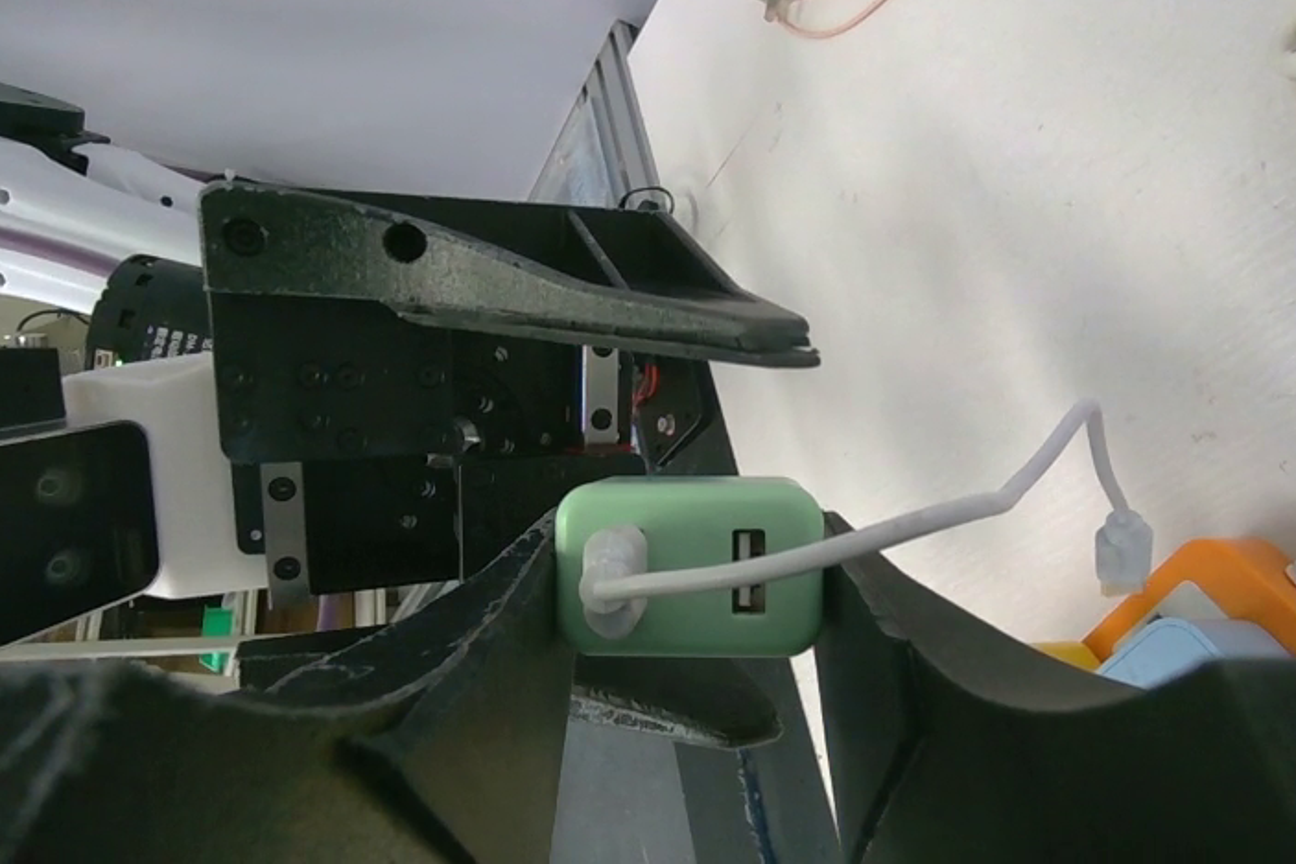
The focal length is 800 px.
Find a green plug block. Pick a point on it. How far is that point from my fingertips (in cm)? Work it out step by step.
Where the fingertips would meet: at (698, 524), depth ≈ 14.9 cm
Green plug block: at (706, 518), depth ≈ 12.1 cm
Ahead = object depth - fingertip depth = 12.1 - 14.9 = -2.8 cm
Right of the fingertips ≈ 0.1 cm
Down from the fingertips ≈ -0.4 cm
Straight-line distance = √(ahead² + right² + down²) = √((-2.8)² + 0.1² + (-0.4)²) = 2.8 cm
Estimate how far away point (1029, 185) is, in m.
0.318
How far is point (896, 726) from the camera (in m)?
0.080
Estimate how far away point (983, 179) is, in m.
0.338
